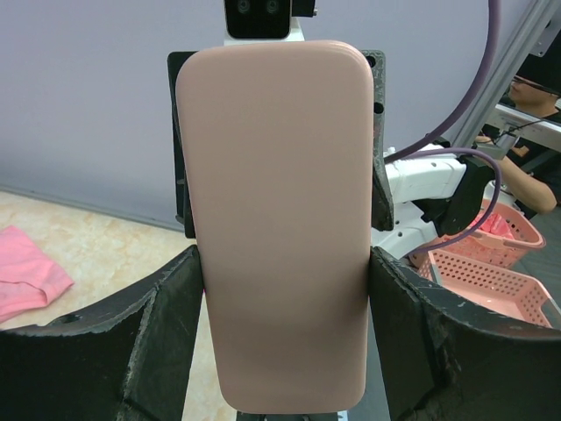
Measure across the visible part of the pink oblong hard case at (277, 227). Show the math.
True span: about 6.6 cm
Edges: (195, 227), (369, 227)
Span in the image = 369 - 195 = 174 px
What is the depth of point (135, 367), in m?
0.080
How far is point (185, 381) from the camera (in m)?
0.118
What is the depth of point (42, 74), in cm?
64.7
